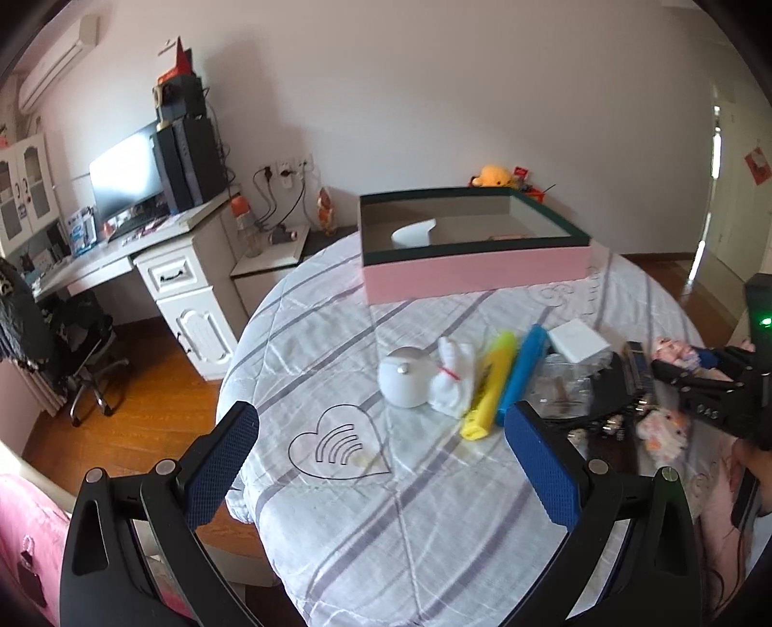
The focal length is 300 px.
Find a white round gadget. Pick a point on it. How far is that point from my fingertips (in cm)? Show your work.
Where the fingertips would meet: at (378, 395), depth ≈ 13.1 cm
White round gadget: at (403, 381), depth ≈ 18.8 cm
Forward = object depth − fingertip depth = 18.8 − 13.1 = 5.7 cm
Right of the fingertips ≈ 1.6 cm
Down from the fingertips ≈ 0.6 cm
Straight-line distance = √(forward² + right² + down²) = √(5.7² + 1.6² + 0.6²) = 6.0 cm
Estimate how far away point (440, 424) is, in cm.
19.2
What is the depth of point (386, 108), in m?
1.076
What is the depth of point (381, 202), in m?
0.472
